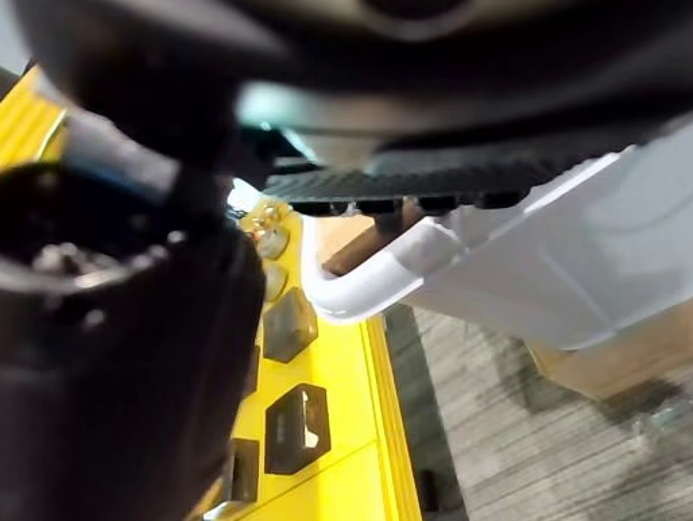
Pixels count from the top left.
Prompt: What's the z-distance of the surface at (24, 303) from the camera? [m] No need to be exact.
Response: 0.04 meters

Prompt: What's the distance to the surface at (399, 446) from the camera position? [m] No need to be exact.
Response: 0.64 meters

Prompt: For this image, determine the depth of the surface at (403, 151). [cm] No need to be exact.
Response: 6 centimeters

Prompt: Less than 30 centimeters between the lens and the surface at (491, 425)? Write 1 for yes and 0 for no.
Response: 0

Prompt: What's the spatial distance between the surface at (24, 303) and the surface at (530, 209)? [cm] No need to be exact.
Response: 19 centimeters

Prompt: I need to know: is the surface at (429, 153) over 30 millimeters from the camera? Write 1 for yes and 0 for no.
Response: 1

